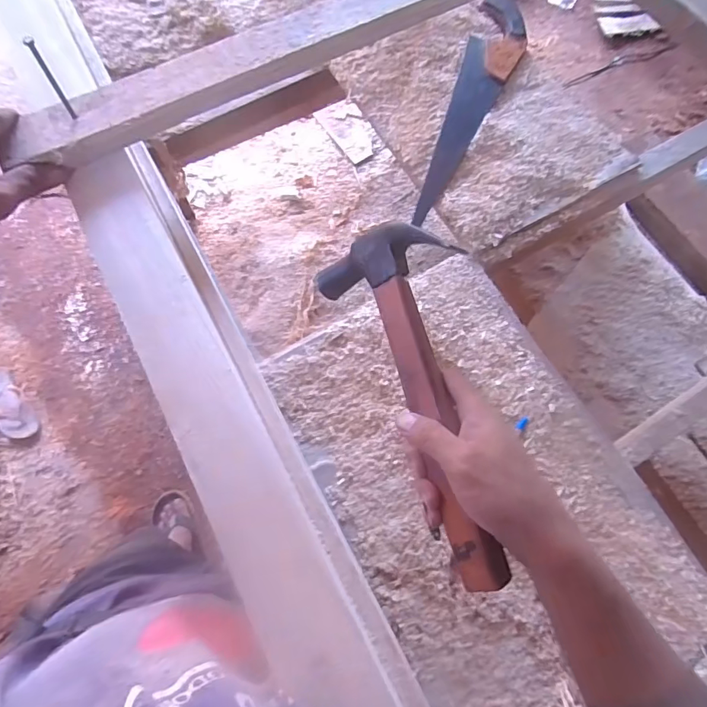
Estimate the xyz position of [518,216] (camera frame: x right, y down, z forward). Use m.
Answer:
(0.230, -0.192, 0.644)

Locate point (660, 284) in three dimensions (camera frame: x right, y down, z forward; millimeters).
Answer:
(652, -145, 979)

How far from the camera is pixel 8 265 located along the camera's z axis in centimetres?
148.5

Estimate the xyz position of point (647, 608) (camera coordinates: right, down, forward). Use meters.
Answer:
(0.313, 0.270, 0.490)

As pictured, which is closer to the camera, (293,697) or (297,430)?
(293,697)

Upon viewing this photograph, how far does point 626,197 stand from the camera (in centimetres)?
71.2

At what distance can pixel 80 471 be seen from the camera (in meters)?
1.303

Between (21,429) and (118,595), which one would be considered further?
(21,429)

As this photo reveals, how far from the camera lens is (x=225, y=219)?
153.6 centimetres

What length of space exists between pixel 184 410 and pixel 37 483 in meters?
1.253

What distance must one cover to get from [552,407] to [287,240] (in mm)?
1138

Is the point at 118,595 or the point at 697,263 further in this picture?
the point at 697,263

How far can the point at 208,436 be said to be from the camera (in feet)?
1.078

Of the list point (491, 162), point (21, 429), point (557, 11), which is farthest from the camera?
point (557, 11)

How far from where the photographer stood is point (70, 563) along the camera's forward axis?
1.206 metres

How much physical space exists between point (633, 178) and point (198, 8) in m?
0.733

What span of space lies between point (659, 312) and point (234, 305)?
1117mm

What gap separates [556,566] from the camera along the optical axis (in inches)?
11.24

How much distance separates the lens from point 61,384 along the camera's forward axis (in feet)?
4.549

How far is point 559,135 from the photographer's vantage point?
27.17 inches

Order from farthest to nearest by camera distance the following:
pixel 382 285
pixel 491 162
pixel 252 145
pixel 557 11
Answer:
pixel 557 11 > pixel 252 145 > pixel 491 162 > pixel 382 285

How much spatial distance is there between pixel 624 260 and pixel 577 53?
1386 mm

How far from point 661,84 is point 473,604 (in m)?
2.074
